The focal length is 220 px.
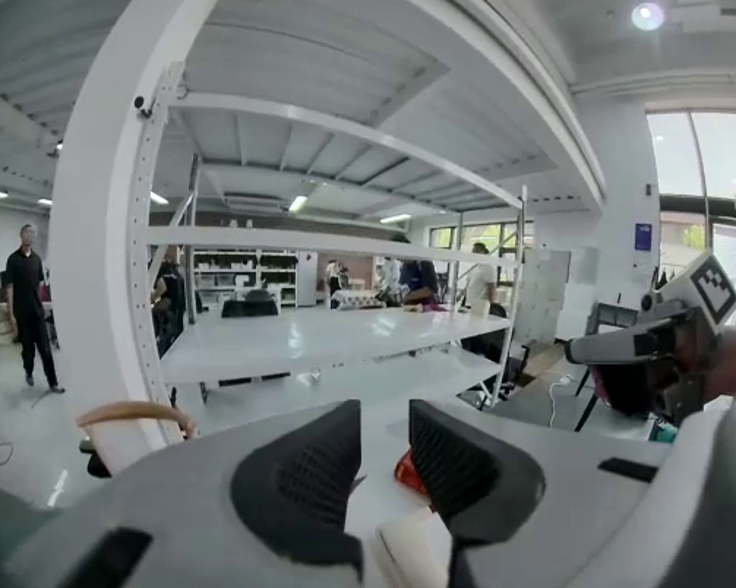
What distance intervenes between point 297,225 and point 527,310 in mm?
5221

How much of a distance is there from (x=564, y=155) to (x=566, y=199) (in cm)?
243.1

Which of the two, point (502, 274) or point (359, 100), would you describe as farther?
point (502, 274)

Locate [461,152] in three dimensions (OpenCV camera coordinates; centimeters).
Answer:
(121.5, -188.4, 248.0)

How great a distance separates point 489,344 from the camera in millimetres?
1841

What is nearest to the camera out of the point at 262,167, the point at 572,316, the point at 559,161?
the point at 262,167

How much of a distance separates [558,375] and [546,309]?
1935 mm

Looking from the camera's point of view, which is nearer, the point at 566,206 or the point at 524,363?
the point at 524,363

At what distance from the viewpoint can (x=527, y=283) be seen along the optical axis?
366.5cm

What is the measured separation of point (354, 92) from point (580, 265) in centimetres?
427.7

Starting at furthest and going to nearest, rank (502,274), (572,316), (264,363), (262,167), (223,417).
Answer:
(502,274) → (572,316) → (262,167) → (223,417) → (264,363)

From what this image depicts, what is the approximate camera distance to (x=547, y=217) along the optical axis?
3.481 meters

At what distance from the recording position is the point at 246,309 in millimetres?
1221

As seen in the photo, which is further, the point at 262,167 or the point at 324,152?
the point at 262,167

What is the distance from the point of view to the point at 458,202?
1.550 meters

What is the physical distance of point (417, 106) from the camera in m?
1.461

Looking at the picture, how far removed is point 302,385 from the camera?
49.54 inches

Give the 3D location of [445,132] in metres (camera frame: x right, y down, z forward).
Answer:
(0.851, -1.842, 2.079)

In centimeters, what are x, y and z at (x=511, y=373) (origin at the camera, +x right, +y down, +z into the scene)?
(136.2, 77.0, 179.8)

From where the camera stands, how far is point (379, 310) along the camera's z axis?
1562mm

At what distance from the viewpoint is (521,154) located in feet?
7.086

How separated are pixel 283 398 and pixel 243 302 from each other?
592 millimetres

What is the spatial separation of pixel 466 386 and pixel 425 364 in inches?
14.66
